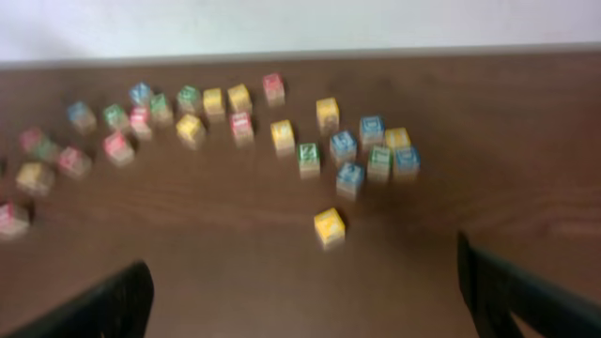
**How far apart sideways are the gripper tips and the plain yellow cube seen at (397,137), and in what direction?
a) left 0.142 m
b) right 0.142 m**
b

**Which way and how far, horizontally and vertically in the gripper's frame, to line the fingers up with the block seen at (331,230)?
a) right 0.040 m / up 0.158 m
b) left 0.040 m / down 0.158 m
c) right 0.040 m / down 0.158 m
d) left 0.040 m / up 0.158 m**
c

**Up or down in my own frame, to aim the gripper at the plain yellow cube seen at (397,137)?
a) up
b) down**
b

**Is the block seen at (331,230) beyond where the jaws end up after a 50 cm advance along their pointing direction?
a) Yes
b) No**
b

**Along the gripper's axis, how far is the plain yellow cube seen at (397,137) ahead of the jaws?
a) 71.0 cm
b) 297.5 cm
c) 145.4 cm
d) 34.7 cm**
d

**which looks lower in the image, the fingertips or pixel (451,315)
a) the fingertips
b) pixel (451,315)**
b

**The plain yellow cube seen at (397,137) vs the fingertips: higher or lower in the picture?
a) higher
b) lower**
a

